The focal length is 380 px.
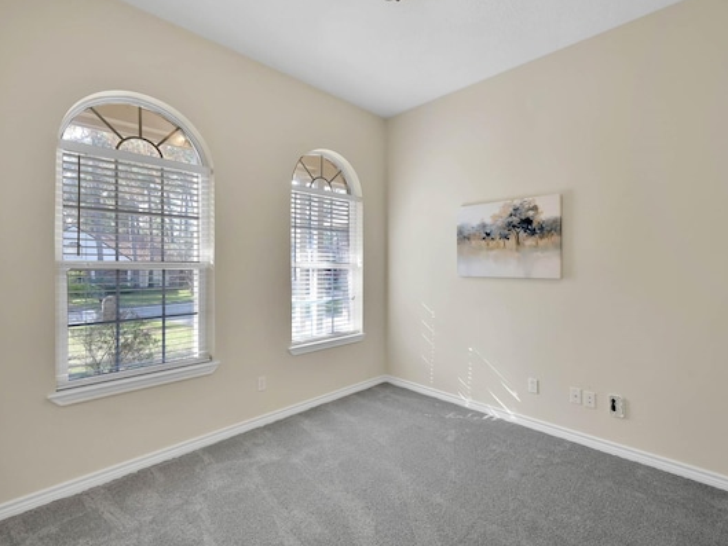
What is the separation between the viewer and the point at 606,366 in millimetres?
2635

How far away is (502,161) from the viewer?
3.18 meters

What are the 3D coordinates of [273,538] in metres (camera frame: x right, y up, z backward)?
(-0.44, -1.30, -1.89)

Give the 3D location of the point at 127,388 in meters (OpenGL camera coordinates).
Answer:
(-1.50, -0.73, -2.47)

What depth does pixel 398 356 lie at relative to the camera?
4.13 meters

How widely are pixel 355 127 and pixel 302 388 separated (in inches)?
104

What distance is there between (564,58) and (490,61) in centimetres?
55

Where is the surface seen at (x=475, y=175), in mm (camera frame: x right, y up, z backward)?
(1025, 896, -3380)

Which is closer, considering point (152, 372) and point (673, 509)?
point (673, 509)

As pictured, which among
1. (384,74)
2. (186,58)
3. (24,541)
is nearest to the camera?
(24,541)

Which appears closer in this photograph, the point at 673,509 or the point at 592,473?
the point at 673,509

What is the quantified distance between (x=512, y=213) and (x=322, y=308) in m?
1.97

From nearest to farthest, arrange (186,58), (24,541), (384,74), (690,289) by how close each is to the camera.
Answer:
(24,541)
(690,289)
(186,58)
(384,74)

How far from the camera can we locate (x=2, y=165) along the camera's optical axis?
2.07m

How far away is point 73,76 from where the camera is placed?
7.46 ft

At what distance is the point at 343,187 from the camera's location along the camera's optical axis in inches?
155

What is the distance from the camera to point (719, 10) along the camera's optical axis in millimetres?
2139

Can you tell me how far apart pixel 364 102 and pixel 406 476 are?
11.0 feet

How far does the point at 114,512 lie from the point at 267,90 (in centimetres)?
305

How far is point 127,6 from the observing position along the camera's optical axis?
2.46m

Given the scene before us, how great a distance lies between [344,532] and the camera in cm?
191

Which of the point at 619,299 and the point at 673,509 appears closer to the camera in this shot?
the point at 673,509

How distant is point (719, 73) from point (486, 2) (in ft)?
4.80
